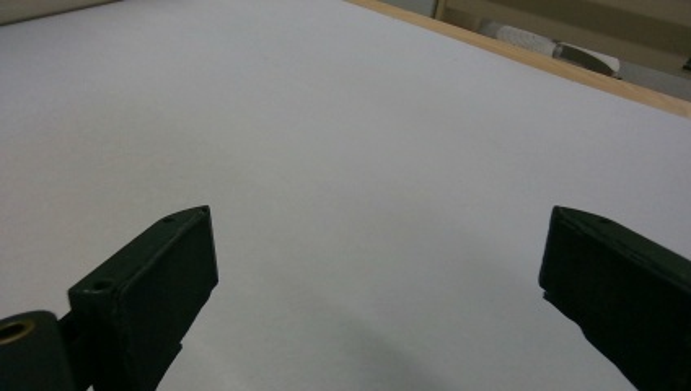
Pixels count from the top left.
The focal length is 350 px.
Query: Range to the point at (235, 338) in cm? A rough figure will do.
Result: 14 cm
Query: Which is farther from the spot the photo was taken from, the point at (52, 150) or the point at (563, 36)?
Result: The point at (563, 36)
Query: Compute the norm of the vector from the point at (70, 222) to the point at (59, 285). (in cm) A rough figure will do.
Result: 4 cm
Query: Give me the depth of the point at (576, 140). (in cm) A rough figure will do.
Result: 26 cm
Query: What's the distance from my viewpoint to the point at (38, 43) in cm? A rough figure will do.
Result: 30 cm
